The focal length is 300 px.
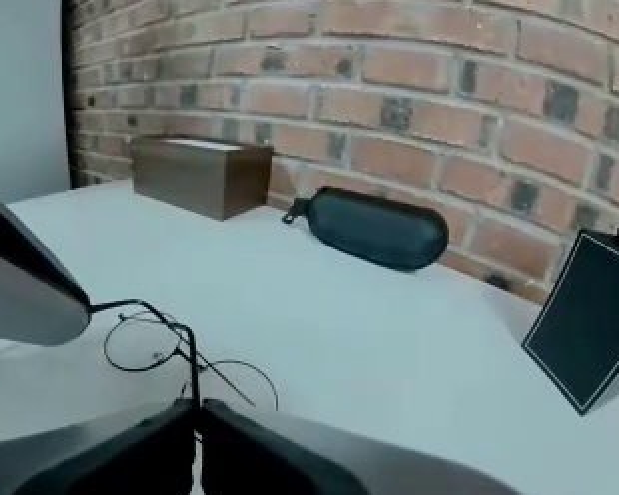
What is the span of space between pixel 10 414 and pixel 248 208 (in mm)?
399

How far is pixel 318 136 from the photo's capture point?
0.440 m

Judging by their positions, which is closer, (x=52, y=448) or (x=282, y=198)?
(x=52, y=448)

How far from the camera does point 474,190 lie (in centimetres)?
38.7

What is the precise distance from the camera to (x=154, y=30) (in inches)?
18.47

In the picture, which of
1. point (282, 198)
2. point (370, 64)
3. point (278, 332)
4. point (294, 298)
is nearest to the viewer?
point (278, 332)

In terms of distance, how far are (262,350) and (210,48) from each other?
496mm

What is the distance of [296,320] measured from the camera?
24.6 cm

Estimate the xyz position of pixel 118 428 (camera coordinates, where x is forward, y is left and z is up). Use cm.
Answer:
(7.0, 5.4, -5.7)

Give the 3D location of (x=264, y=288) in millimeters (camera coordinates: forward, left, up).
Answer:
(277, 40, -38)

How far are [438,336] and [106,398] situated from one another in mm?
263

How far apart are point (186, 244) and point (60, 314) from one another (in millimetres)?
227

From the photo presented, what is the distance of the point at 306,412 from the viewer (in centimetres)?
17.0

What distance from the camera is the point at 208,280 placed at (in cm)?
26.7

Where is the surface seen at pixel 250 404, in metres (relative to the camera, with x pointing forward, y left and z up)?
(0.165, 0.030, -0.093)

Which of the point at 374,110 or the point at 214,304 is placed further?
the point at 374,110

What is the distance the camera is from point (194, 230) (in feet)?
1.179

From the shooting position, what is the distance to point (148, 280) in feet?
0.803

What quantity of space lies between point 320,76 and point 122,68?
467 mm

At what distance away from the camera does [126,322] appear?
0.192 m

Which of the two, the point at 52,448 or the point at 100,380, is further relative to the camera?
the point at 100,380

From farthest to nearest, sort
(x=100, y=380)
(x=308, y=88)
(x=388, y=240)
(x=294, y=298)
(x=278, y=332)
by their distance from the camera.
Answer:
(x=308, y=88), (x=388, y=240), (x=294, y=298), (x=278, y=332), (x=100, y=380)

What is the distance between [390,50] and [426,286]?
288mm
